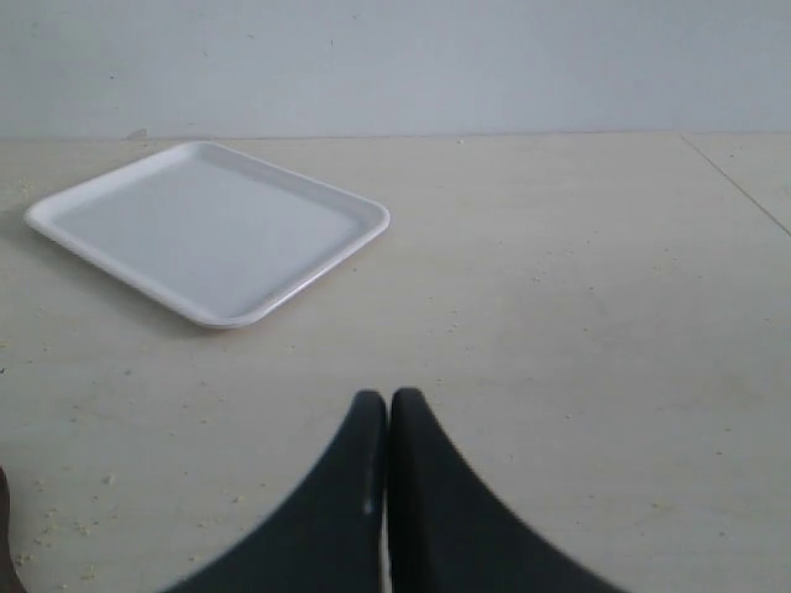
Q1. How far is the white tray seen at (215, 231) laterally from where the fingertips are? Answer in a sentence.
A1. Seen from the wrist camera, the white tray is offset from the fingertips by 0.141 m to the left.

Q2. Robot, how far forward along the gripper's pointing direction is the white tray from your fingertips? Answer in a sentence.
A2. In the gripper's forward direction, the gap from the tips to the white tray measures 0.382 m.

